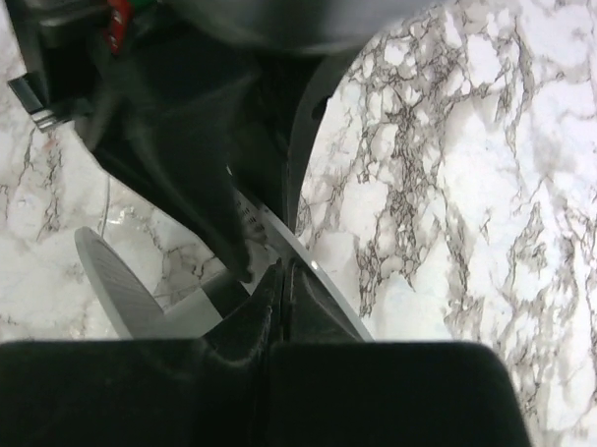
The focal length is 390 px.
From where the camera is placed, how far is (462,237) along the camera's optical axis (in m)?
0.366

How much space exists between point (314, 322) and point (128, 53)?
2.61 inches

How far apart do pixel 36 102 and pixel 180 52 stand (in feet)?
0.265

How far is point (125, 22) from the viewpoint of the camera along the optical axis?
62mm

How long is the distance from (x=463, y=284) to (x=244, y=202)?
0.895 ft

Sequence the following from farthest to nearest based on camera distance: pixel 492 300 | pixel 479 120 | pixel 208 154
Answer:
pixel 479 120, pixel 492 300, pixel 208 154

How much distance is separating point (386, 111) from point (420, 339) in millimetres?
215

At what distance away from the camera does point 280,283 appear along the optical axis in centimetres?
12.6

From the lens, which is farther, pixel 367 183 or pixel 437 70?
pixel 437 70

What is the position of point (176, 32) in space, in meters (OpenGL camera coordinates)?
(-0.020, 0.031, -0.062)

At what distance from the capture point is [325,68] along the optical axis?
9.8 centimetres

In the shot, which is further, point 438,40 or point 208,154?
point 438,40

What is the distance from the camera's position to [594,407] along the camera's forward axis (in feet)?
1.204

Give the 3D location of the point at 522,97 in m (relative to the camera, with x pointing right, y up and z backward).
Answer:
(0.236, 0.132, -0.400)

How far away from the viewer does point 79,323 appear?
0.978 feet

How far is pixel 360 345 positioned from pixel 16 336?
344 mm

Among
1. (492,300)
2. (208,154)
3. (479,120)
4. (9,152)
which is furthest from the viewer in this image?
(479,120)

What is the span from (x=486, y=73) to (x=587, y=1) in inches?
6.72

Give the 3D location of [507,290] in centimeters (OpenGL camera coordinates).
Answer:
(20.2, -6.4, -36.7)

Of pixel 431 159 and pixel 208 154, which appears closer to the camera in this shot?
pixel 208 154

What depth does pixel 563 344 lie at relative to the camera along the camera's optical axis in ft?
1.213

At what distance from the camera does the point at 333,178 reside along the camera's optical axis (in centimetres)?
35.1

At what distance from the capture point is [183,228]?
0.321 meters
